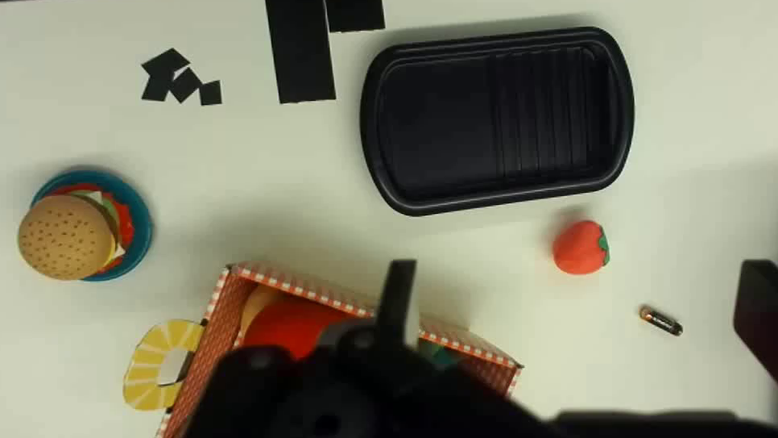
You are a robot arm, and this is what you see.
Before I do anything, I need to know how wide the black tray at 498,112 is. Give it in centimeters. 15.1cm
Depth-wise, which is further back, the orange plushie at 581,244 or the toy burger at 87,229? the orange plushie
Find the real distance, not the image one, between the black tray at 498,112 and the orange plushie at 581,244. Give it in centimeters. 14.7cm
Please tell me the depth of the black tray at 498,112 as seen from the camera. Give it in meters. 0.556m
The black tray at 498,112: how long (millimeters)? 253mm
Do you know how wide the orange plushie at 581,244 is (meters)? 0.053m
